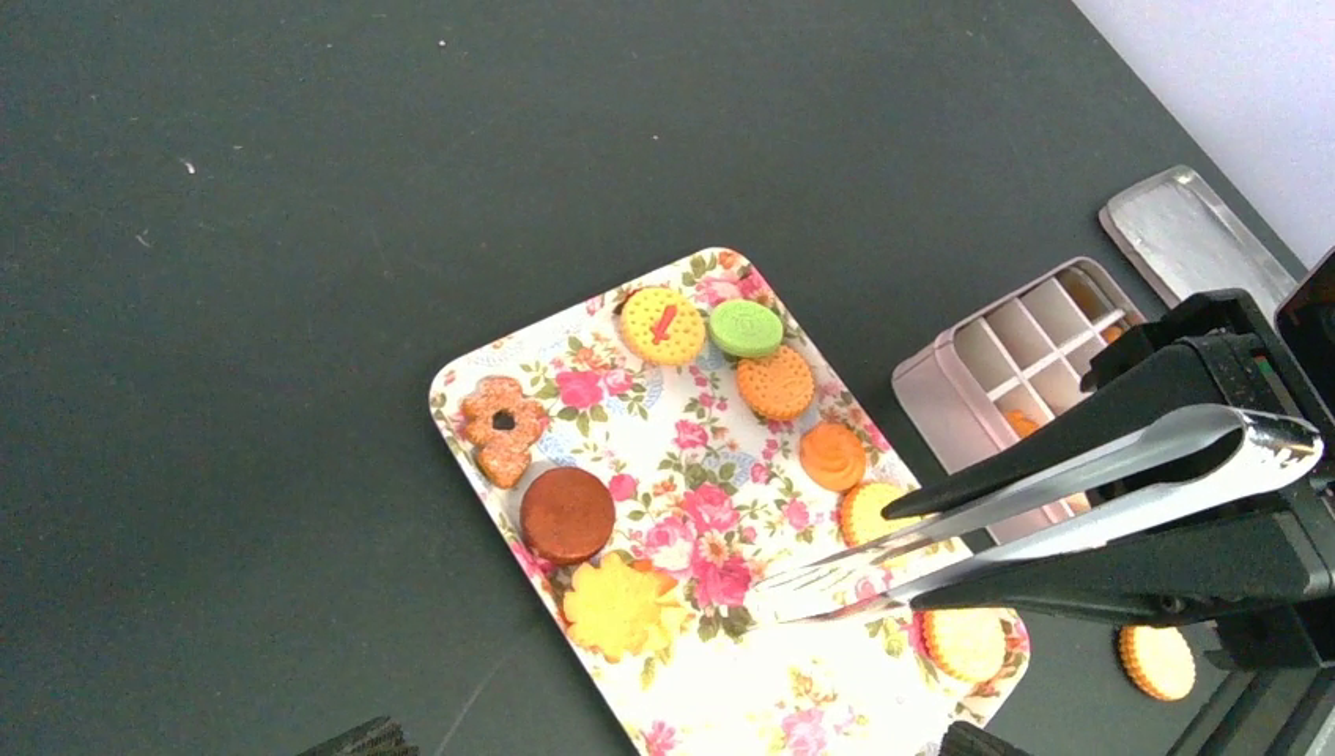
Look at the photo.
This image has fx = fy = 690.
- Compared with the pink divided box seen at x=998, y=370, is the round golden cookie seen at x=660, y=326 further right or left in the photo? Format: JSON
- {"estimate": "left"}
- Robot gripper fingers open to 6cm: is the round golden cookie too wide to fit between them? Format: JSON
- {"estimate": false}
- In the image, is the pink divided box seen at x=998, y=370 up or down from the flower-patterned tray seen at x=803, y=689? Format: JSON
- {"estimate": "up"}
- On the screen, to get to the round golden cookie, which vertical direction does the flower-patterned tray seen at x=803, y=689 need to take? Format: JSON
- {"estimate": "up"}
